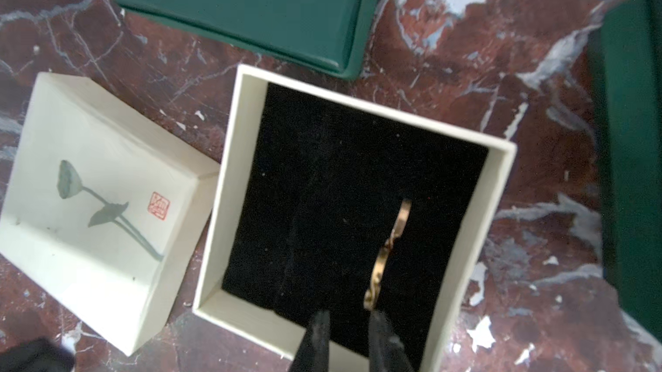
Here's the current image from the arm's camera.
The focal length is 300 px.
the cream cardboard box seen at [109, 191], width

approx. 9.1 cm

